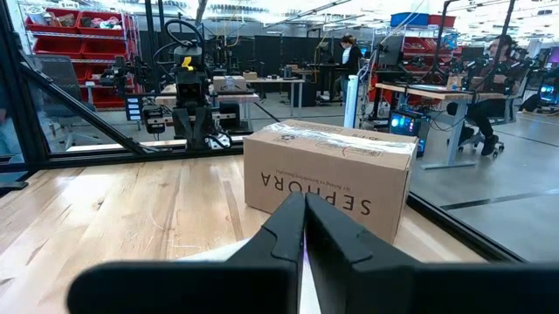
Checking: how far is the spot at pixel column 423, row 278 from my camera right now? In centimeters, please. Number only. 3.6
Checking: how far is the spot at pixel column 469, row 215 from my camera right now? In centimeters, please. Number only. 230.2
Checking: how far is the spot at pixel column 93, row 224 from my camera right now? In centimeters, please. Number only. 44.2
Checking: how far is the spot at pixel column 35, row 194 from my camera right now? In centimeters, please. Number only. 52.7
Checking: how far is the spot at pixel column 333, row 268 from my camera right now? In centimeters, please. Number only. 6.9
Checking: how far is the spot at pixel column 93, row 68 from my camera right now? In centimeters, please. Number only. 409.7
